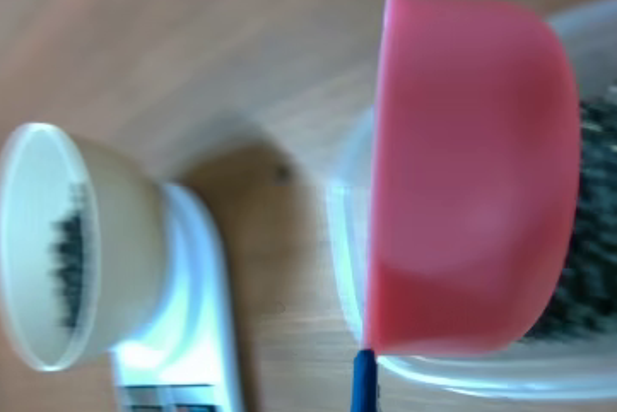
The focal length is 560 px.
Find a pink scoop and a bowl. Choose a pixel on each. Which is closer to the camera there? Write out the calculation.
Pink scoop: at (479, 103), depth ≈ 9.4 cm
Bowl: at (60, 173), depth ≈ 40.9 cm
Compare the depths: 9.4 < 40.9
Answer: pink scoop
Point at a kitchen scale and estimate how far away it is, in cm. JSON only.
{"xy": [175, 361], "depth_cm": 41.6}
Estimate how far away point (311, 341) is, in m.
0.356
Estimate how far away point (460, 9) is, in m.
0.097
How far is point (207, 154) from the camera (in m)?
0.421
